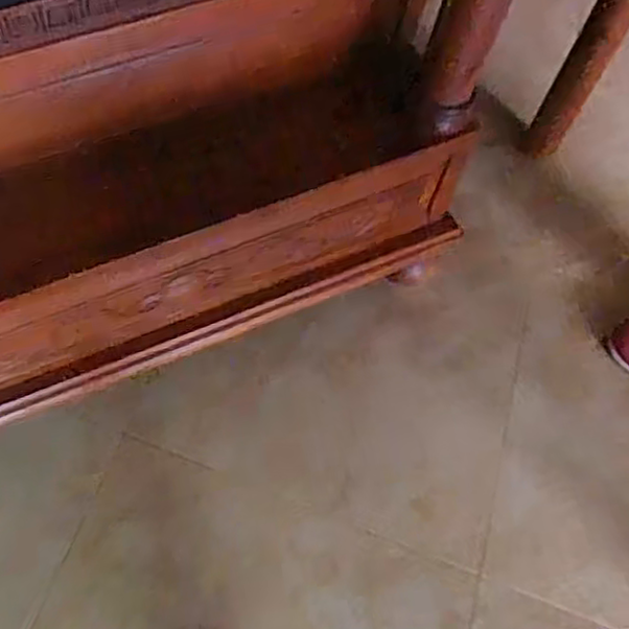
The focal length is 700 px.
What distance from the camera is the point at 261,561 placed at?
2.381 feet

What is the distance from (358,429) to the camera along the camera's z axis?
0.818 meters

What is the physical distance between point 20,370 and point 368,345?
16.22 inches

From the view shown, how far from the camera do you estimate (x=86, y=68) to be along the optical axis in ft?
1.846

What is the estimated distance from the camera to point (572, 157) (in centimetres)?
107.1

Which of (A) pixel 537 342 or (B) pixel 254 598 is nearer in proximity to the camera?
(B) pixel 254 598

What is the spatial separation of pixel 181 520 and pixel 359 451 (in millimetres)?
210

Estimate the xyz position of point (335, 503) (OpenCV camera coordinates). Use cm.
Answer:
(1.7, 19.7, 76.8)

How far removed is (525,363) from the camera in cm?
88.0

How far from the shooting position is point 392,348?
0.872m

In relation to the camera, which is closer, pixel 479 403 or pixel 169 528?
pixel 169 528

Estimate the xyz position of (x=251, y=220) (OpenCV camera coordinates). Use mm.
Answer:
(-61, -88, 639)

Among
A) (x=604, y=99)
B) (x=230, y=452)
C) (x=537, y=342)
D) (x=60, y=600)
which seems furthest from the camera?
(x=604, y=99)

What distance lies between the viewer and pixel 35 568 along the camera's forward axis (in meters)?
0.686

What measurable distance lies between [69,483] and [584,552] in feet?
1.788

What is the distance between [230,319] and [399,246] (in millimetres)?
214

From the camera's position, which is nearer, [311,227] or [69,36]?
[69,36]

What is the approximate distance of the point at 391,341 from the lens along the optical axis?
2.882 ft

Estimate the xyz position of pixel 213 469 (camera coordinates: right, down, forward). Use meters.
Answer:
(-0.114, 0.168, 0.769)

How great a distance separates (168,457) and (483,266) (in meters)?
0.468

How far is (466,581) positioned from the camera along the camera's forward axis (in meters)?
0.749

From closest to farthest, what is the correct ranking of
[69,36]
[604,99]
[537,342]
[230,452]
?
[69,36]
[230,452]
[537,342]
[604,99]

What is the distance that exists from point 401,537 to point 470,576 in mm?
74
